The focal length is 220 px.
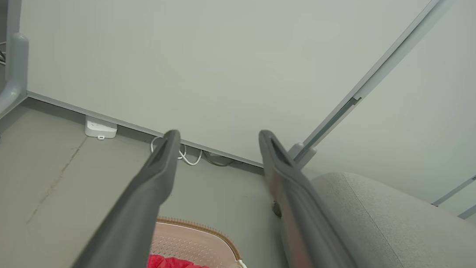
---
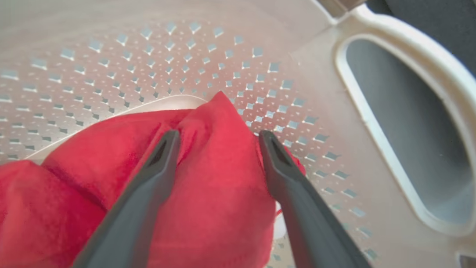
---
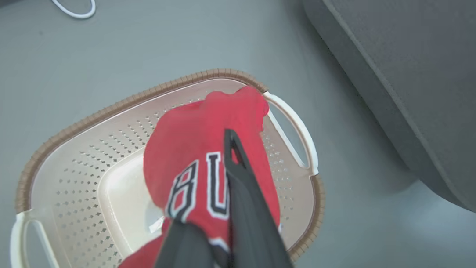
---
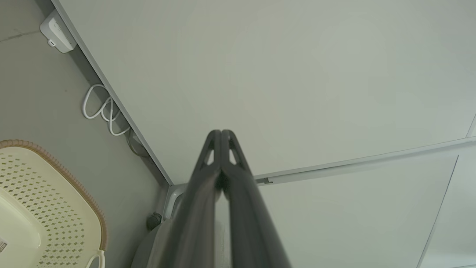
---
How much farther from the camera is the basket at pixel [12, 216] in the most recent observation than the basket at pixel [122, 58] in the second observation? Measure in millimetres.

277mm

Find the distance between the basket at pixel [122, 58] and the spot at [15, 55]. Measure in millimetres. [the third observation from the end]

about 46mm

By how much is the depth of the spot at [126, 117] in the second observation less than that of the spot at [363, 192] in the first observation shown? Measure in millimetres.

418mm

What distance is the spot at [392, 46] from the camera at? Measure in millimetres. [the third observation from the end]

about 65mm

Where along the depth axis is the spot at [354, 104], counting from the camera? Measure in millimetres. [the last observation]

about 707mm

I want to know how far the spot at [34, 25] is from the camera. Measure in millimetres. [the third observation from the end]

about 73mm

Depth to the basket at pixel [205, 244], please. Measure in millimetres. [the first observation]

about 493mm

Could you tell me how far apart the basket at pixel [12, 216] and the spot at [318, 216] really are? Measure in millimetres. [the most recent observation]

about 1112mm

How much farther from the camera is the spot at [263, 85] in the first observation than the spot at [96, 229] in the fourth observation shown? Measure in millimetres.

249mm

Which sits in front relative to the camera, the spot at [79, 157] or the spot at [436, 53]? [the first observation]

the spot at [79, 157]

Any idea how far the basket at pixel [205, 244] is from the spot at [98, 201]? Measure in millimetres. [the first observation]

about 306mm

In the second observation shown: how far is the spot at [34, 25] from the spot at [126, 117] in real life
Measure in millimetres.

about 93mm

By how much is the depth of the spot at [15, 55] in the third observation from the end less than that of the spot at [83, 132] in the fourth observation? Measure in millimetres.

536mm

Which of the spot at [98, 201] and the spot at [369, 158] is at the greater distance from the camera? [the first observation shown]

the spot at [369, 158]

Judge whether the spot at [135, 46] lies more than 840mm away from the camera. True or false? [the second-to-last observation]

false

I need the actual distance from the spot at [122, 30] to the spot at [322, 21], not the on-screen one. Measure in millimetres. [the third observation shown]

about 395mm

